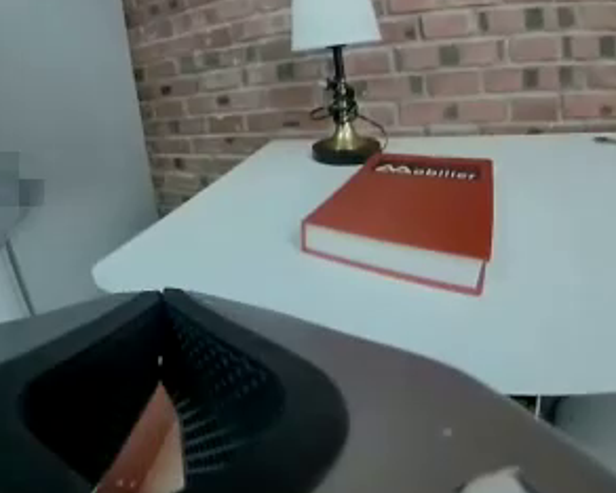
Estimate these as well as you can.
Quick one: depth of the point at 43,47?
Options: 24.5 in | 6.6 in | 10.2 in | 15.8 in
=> 15.8 in
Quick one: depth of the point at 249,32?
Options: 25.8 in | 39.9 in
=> 25.8 in
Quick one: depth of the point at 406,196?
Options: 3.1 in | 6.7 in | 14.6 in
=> 14.6 in
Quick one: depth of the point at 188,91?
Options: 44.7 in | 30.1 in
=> 30.1 in
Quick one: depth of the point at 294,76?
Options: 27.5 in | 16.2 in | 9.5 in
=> 27.5 in
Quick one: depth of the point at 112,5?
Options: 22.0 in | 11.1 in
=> 22.0 in
